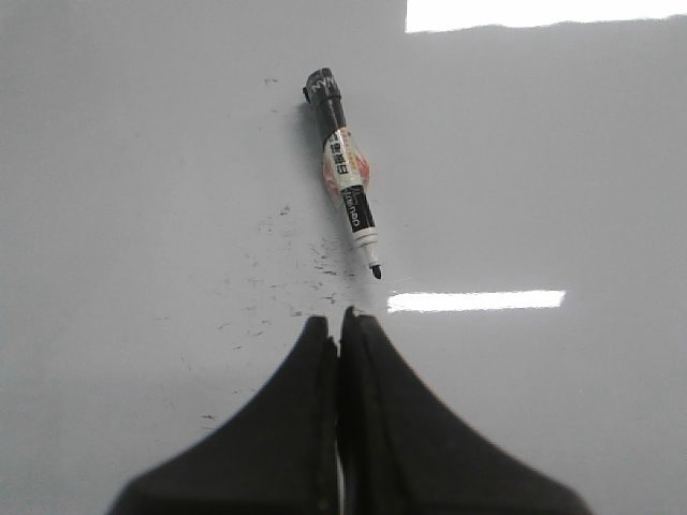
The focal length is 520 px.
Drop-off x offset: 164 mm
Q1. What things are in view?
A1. A marker on a pale surface with dark smudges, and a dark gripper.

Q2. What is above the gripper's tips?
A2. A black-and-white marker

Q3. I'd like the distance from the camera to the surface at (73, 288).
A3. The depth is 13.4 inches.

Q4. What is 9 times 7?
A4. 63

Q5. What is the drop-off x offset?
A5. The drop-off x offset is 164 mm.

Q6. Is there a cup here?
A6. No, there's no cup.

